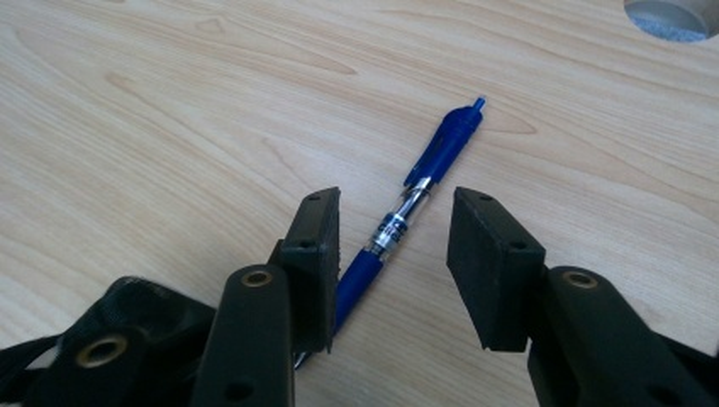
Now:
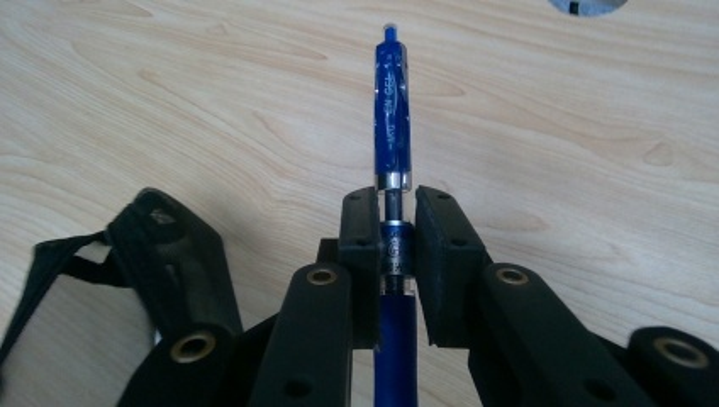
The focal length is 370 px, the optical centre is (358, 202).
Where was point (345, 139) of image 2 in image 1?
[385, 184]
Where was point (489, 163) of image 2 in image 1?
[576, 226]
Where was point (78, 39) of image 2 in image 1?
[23, 25]
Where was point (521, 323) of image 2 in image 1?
on the gripper
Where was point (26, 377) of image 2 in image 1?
out of view
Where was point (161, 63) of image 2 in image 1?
[137, 65]
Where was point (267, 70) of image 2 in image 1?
[278, 84]
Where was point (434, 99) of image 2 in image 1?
[499, 136]
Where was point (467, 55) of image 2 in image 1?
[535, 81]
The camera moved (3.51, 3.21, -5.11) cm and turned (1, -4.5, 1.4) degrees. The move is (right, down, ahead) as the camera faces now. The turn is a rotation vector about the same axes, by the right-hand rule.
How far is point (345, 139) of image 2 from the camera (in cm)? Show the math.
Match in image 1: (385, 184)
Lens distortion: small
With the camera's turn undone = (385, 184) rotated by (-1, 4.5, -1.4) degrees = (414, 189)
Shift in x = 414 − 345 = 69 px
Pixels from centre = 414 − 358 = 56 px
Depth = (focal length × move right − pixels from centre × move ahead) / shift = (370 × 3.51 − 56 × (-5.11)) / 69 = (1298.7 − (-286.16)) / 69 = 1584.86 / 69 = 23.0 cm
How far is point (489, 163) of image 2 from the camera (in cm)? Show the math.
Match in image 1: (576, 226)
Lens distortion: small
With the camera's turn undone = (576, 226) rotated by (-1, 4.5, -1.4) degrees = (618, 228)
Shift in x = 618 − 489 = 129 px
Pixels from centre = 618 − 358 = 260 px
Depth = (focal length × move right − pixels from centre × move ahead) / shift = (370 × 3.51 − 260 × (-5.11)) / 129 = (1298.7 − (-1328.6)) / 129 = 2627.3 / 129 = 20.4 cm
